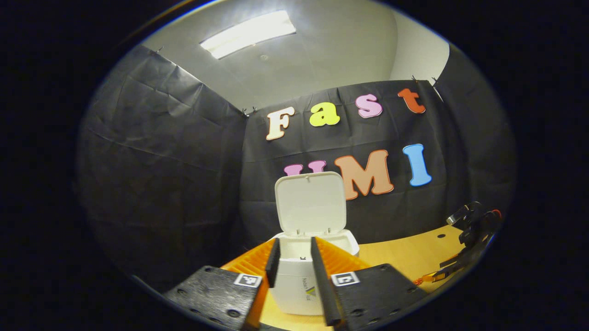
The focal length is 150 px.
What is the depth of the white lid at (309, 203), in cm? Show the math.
True size ≈ 19.2 cm
Opposite edges: (276, 207), (345, 200)
Size in pixels = √((345 - 276)² + (207 - 200)²) = 69 px
Distance = focal length · true size / size in pixels = 150 · 19.2 / 69 = 41.7 cm
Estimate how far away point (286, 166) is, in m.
1.032
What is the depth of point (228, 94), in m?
1.924
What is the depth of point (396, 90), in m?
0.770
